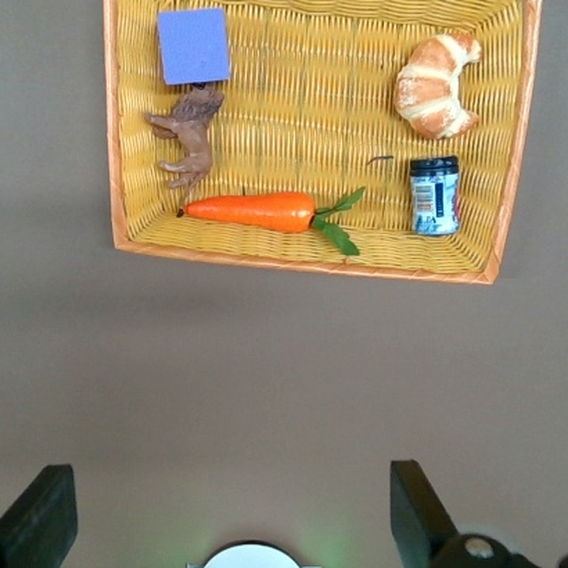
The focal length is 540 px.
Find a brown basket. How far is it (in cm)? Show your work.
Position in the image: (324, 29)
Edge pixels: (106, 93), (526, 131)
Size in pixels = sqrt((526 - 106)**2 + (131 - 93)**2) = 422 px
Actual size ~ 39.7 cm
Distance = focal length * actual size / size in pixels = 540 * 39.7 / 422 = 50.8 cm
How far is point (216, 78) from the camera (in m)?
0.491
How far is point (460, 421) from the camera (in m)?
0.650
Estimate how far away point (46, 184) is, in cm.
58.5
